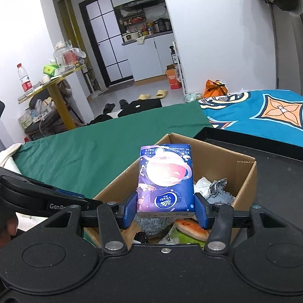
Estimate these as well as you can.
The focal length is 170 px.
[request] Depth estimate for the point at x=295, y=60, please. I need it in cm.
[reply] 85.5
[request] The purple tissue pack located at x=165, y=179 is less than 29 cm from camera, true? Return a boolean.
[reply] True
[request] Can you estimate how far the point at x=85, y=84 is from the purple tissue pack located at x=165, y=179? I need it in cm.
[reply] 326.4
